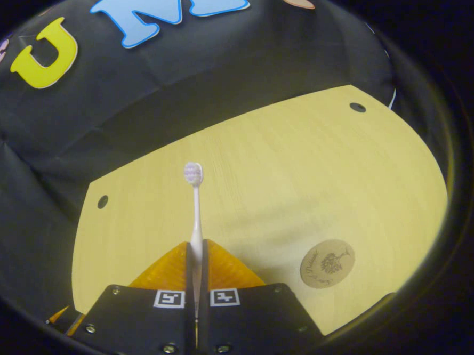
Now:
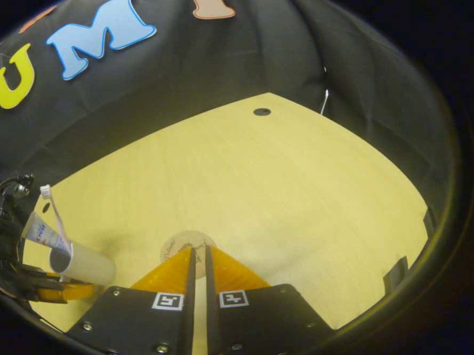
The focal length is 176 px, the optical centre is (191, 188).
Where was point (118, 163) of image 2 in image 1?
[207, 149]
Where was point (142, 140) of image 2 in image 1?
[228, 122]
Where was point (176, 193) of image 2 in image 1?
[308, 197]
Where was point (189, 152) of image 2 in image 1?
[303, 145]
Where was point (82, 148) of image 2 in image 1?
[151, 129]
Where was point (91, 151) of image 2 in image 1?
[162, 132]
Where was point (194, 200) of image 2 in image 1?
[329, 206]
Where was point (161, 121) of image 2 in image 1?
[250, 102]
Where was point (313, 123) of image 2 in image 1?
[396, 131]
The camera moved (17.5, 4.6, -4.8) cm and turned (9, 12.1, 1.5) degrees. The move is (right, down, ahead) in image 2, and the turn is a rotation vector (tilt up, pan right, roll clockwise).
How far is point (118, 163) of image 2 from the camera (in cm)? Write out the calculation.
Match in image 1: (207, 149)
Lens distortion: too large to triangulate
Depth by eye ≈ 52.6 cm
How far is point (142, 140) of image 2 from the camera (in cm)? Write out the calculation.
Match in image 1: (228, 122)
Lens distortion: too large to triangulate
Depth by eye ≈ 58.9 cm
